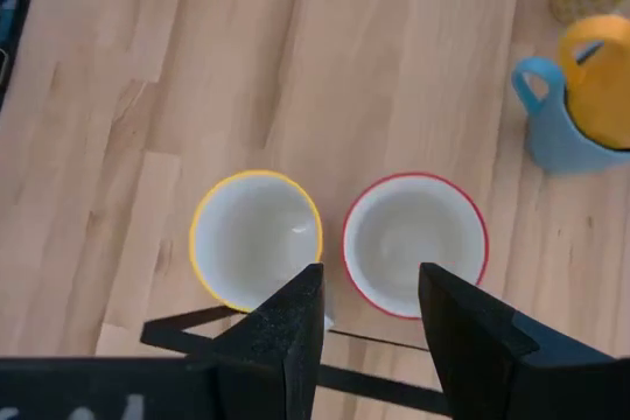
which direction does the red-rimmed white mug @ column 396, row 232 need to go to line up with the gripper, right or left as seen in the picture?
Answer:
left
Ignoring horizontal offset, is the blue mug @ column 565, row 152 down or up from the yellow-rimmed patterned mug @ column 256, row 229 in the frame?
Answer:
up
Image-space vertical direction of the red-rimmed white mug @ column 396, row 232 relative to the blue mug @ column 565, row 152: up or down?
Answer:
down
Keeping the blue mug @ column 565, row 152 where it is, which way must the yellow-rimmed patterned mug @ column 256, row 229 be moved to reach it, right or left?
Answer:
right
